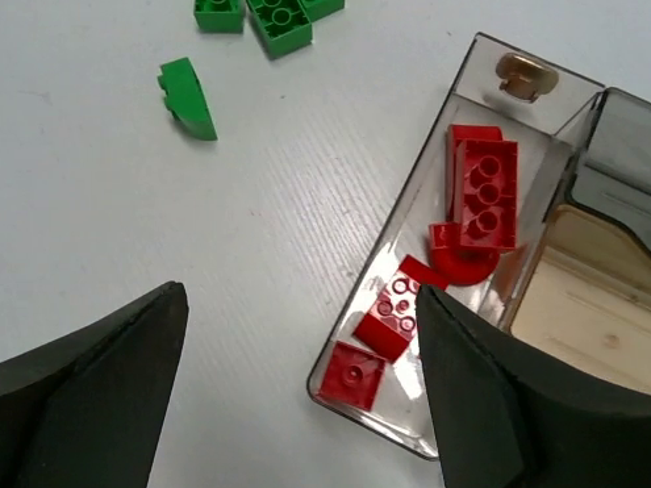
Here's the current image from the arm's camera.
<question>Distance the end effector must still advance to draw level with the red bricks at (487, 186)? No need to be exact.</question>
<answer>about 13 cm</answer>
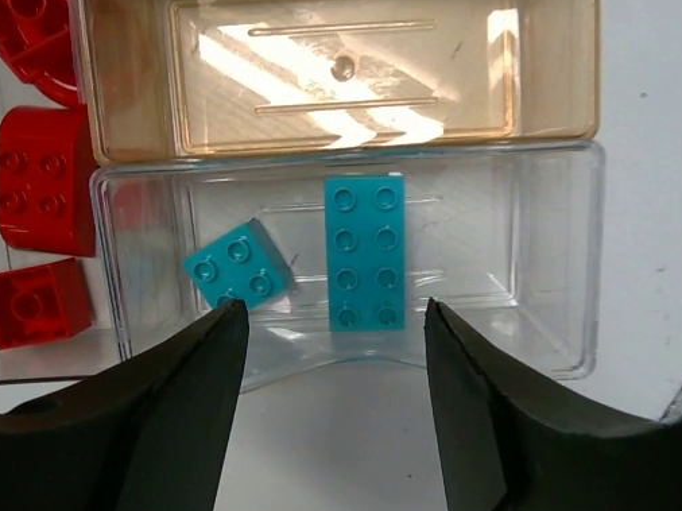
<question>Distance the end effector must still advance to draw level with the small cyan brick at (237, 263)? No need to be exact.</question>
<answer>about 5 cm</answer>
